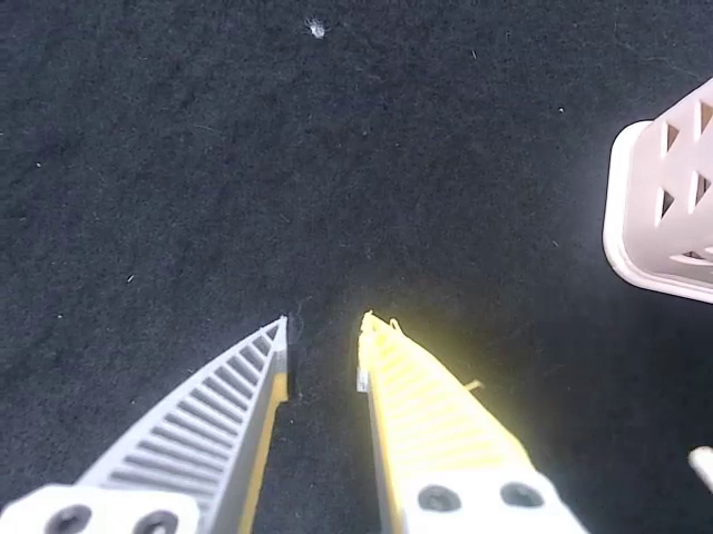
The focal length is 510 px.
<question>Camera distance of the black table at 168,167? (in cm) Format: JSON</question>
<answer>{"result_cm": 19.4}</answer>
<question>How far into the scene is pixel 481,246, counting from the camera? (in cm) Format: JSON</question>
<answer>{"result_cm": 20.1}</answer>
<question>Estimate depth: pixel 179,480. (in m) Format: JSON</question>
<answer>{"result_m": 0.079}</answer>
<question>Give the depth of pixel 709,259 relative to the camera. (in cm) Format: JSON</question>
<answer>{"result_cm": 16.0}</answer>
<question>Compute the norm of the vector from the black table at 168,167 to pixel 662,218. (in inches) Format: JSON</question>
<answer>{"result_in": 7.0}</answer>
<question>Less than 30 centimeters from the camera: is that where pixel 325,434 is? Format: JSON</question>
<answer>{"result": true}</answer>
